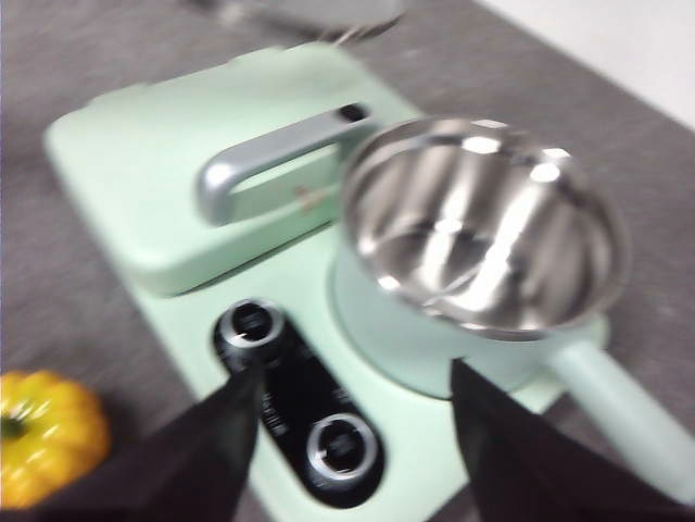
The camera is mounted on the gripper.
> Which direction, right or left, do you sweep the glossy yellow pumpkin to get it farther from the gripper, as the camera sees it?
Left.
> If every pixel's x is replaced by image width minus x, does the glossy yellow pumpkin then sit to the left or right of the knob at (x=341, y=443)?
Right.
